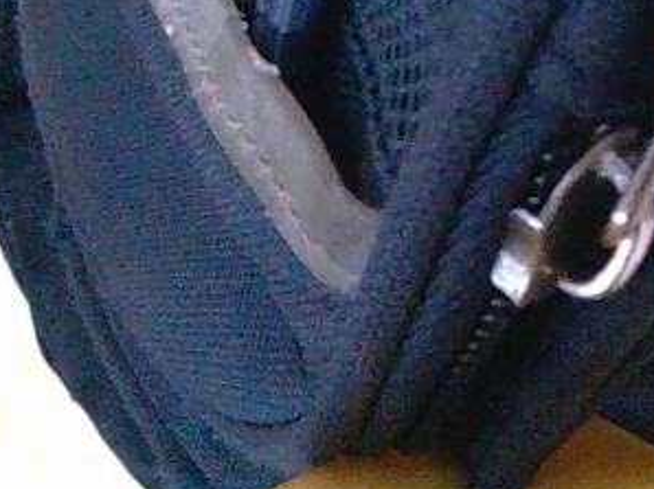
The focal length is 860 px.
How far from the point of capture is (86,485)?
0.383 m

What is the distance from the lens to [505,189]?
0.201ft

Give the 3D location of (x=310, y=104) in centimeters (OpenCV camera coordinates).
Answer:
(-0.2, -1.5, 9.4)

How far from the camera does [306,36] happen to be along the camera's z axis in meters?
0.091

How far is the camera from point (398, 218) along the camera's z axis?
66 mm

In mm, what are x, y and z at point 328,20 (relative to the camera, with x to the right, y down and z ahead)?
(0, -24, 90)

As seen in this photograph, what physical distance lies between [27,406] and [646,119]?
16.00 inches

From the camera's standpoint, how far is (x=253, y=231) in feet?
0.306

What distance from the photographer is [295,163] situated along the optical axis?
0.089m

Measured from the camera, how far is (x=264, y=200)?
9.0 centimetres

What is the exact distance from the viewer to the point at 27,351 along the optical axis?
16.47 inches

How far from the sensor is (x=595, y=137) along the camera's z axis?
58 millimetres

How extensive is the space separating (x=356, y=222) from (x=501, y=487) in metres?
0.027

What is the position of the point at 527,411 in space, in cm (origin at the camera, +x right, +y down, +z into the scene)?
(1.7, 1.4, 7.2)
